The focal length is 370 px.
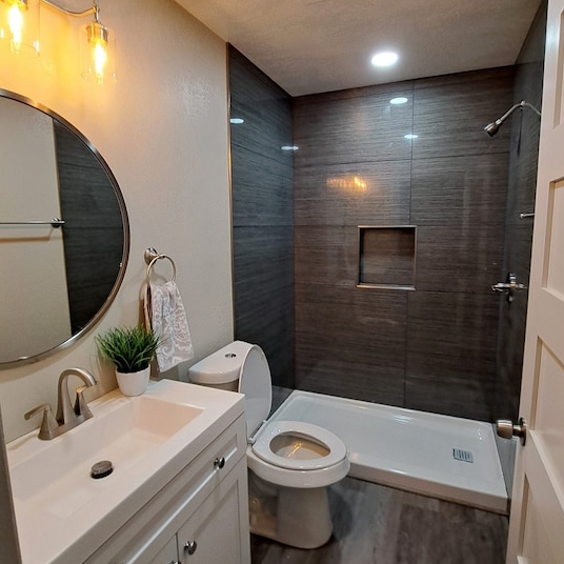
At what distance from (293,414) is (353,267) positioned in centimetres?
116

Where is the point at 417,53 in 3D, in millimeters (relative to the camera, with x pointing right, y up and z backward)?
(749, 1263, -1972)

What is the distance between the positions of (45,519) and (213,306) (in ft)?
3.81

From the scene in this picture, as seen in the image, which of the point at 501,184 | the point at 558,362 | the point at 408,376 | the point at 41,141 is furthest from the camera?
the point at 408,376

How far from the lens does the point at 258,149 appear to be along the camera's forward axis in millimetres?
2257

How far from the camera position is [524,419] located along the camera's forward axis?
947mm

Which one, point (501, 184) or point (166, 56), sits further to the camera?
point (501, 184)

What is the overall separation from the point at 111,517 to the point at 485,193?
8.01ft

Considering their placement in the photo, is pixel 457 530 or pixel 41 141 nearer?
pixel 41 141

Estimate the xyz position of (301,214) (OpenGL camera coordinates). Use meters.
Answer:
(0.15, 0.52, -2.78)

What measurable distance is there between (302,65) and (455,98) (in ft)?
3.23

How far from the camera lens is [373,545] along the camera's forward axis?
170 cm

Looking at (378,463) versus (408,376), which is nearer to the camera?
(378,463)

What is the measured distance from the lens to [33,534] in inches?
30.2

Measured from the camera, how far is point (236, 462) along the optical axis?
1.31m

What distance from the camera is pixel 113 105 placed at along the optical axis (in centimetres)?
134

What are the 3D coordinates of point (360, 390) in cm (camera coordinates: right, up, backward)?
(60, -83, -280)

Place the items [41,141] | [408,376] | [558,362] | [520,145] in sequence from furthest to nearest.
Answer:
[408,376], [520,145], [41,141], [558,362]

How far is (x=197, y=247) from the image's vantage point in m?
1.78

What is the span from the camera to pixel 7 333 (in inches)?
42.5

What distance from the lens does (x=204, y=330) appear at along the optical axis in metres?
1.84

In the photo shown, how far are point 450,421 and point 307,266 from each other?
58.5 inches

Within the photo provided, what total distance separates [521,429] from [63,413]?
131 centimetres
